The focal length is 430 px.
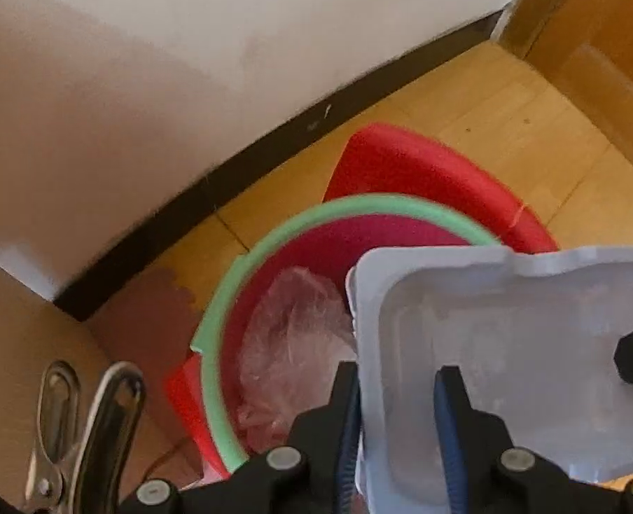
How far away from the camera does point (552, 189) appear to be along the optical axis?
2.982ft

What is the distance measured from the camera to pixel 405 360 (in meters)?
0.126

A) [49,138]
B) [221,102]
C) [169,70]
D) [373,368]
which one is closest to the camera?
[373,368]

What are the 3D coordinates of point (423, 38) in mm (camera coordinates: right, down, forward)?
(222, -499, 869)

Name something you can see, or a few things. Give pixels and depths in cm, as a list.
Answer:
- red bin [295, 255]: 30.6 cm
- white plastic tray [524, 377]: 12.9 cm

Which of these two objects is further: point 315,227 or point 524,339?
point 315,227

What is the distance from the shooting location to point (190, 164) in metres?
0.692

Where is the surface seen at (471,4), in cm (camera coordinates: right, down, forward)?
(34.7, -62.1, 87.3)

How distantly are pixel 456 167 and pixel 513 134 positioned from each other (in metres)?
0.767

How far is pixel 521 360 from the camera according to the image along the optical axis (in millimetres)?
131

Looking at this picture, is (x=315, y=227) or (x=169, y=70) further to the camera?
(x=169, y=70)

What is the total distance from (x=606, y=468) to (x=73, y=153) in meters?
0.596

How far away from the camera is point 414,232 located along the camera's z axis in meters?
0.319

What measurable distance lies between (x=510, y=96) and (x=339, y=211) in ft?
3.069

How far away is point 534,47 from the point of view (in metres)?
1.076

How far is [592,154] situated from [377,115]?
1.989ft

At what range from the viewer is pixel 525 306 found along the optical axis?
0.136 metres

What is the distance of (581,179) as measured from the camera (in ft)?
3.062
